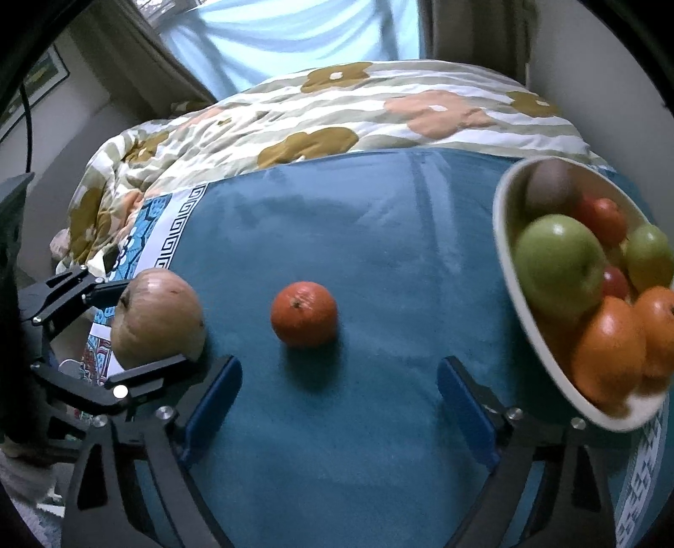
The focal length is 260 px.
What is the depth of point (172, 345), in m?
0.12
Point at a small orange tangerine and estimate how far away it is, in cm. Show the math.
Position in the image: (304, 314)
Opposite edges: (270, 315), (338, 315)
Apparent span = 338 − 270 = 68 px
Actual span ≈ 3.5 cm
Distance = focal length × actual span ÷ apparent span = 260 × 3.5 ÷ 68 = 13.4 cm
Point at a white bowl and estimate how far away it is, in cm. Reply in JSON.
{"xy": [503, 253], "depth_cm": 10.9}
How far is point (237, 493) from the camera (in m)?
0.11
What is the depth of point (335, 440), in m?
0.12
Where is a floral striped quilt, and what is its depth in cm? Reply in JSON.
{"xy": [379, 113], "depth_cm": 55.0}
